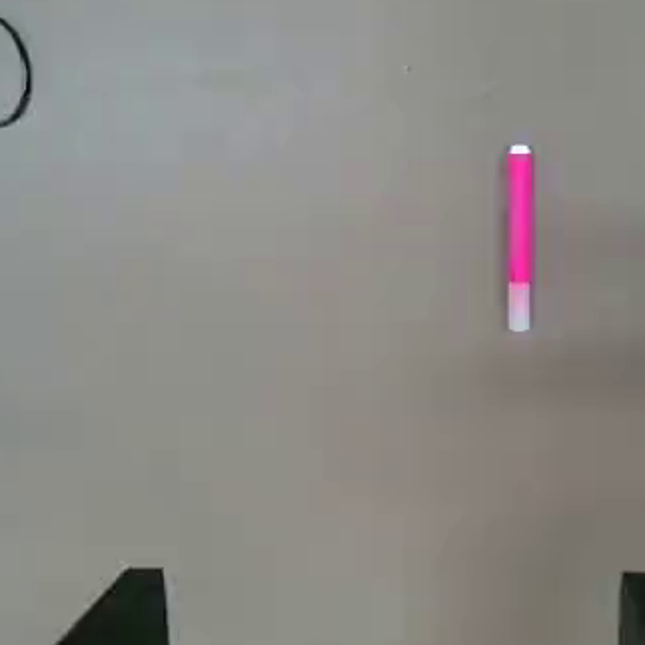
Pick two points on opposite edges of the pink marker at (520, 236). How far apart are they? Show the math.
Physical span ~ 13.2 cm
Endpoints: (520, 144), (520, 330)
Span in pixels = 330 - 144 = 186 px
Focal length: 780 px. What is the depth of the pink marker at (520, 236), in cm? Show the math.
Distance = focal length * physical span / span in pixels = 780 * 13.2 / 186 = 55.4 cm
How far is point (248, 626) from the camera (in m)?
0.634
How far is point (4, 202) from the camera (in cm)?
55.7
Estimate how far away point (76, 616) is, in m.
0.632
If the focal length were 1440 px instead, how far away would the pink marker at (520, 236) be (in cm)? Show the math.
Distance = focal length * physical span / span in pixels = 1440 * 13.2 / 186 = 102.2 cm
